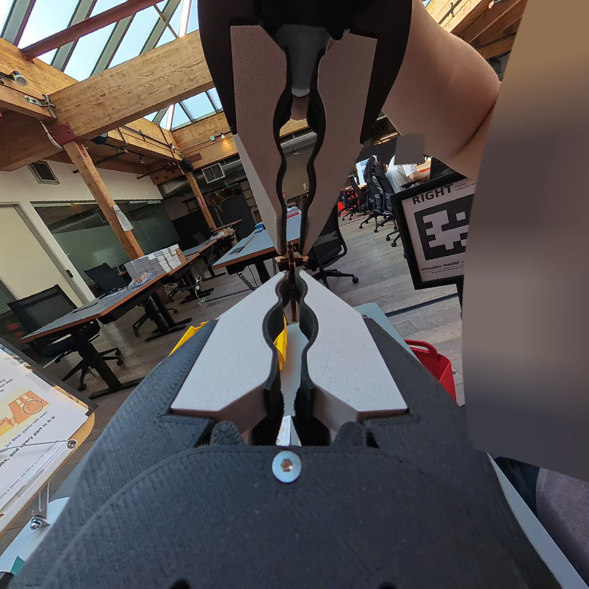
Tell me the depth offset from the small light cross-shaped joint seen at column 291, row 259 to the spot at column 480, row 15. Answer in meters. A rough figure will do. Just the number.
4.6

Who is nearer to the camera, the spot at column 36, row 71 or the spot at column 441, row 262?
spot at column 441, row 262

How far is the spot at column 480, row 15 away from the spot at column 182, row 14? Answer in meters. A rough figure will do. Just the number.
5.5

